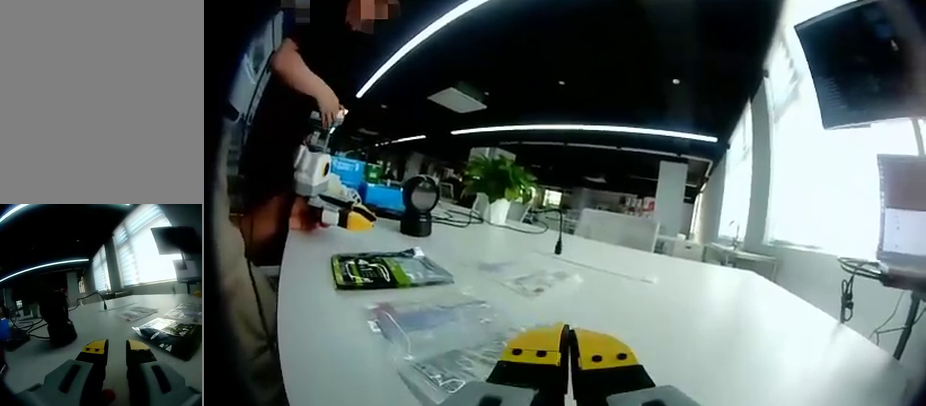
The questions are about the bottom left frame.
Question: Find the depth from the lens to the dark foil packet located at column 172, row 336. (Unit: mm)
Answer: 126 mm

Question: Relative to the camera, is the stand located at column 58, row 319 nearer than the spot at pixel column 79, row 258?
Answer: Yes

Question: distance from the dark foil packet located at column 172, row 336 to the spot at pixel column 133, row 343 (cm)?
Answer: 11.0 cm

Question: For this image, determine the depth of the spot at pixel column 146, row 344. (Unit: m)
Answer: 0.152 m

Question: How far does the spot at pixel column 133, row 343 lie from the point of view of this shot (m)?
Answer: 0.094 m

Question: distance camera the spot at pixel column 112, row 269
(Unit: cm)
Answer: 268.3 cm

